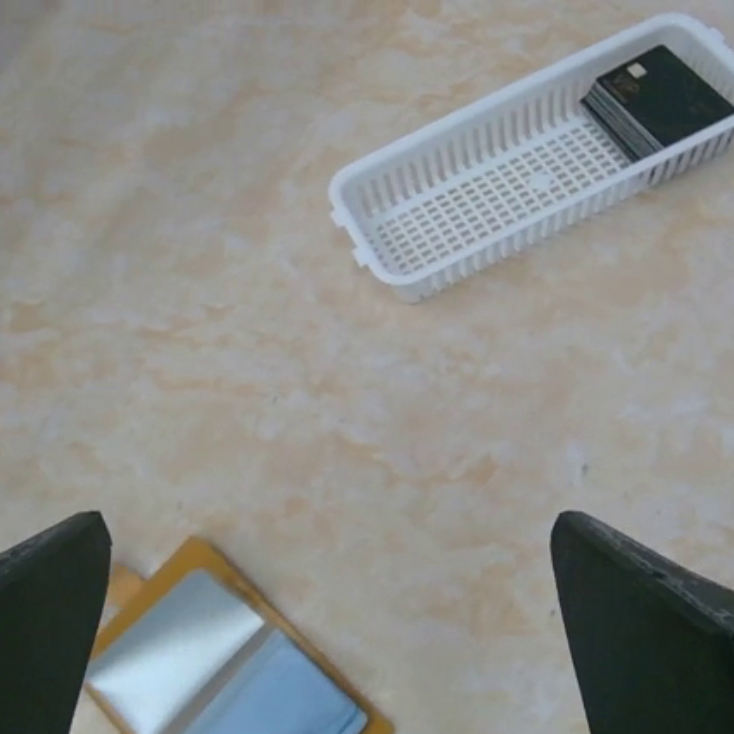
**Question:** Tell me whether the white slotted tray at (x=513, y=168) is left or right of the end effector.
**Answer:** right

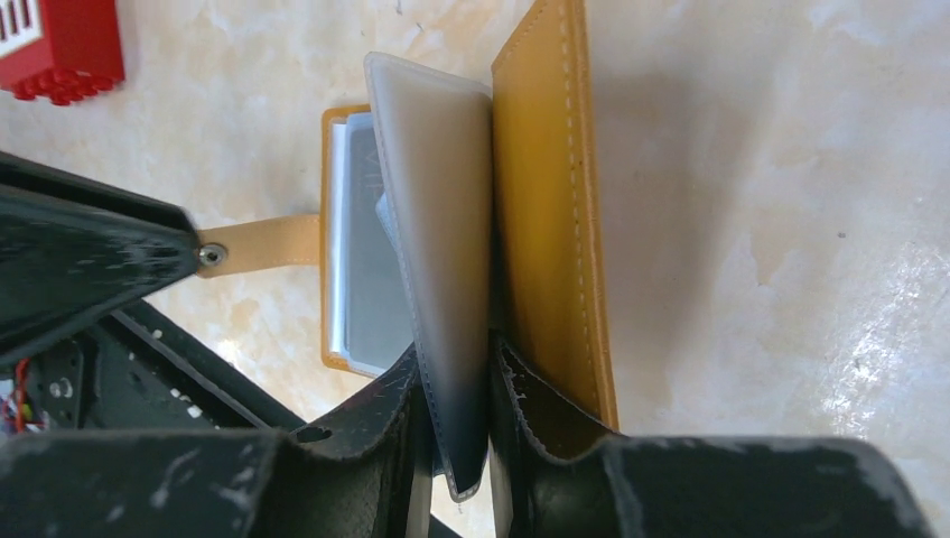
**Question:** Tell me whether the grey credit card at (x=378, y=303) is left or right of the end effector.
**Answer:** left

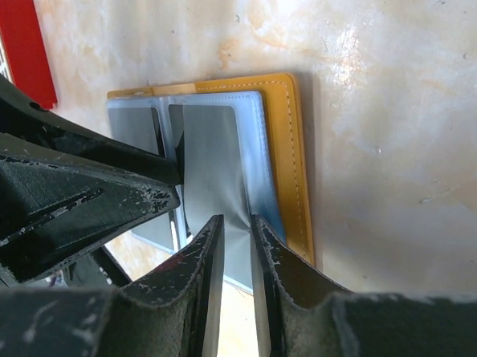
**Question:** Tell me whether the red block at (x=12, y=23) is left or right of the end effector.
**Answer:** left

